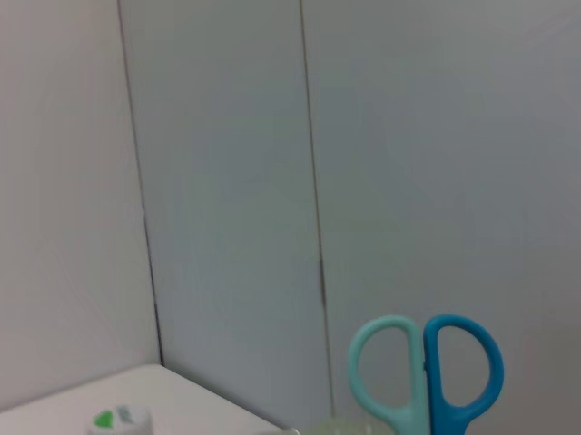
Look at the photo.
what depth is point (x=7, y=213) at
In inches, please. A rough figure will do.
27 in

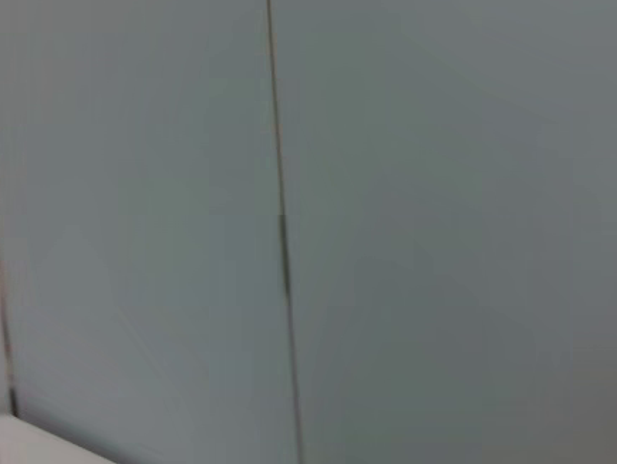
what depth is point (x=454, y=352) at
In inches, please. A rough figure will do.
17 in

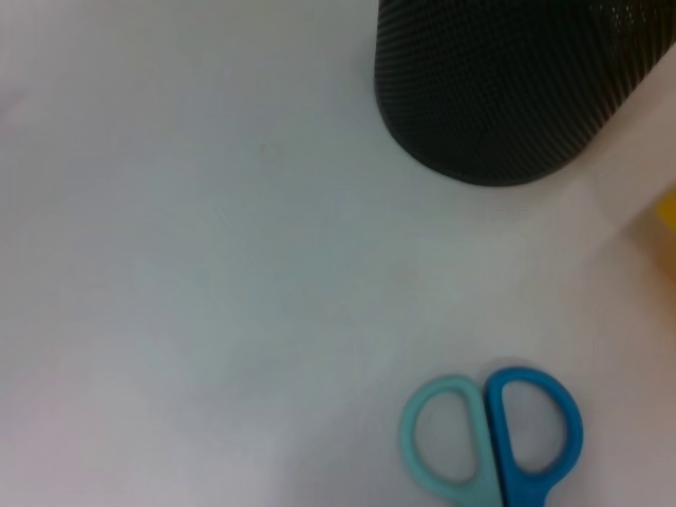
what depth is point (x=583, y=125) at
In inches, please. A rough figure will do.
7 in

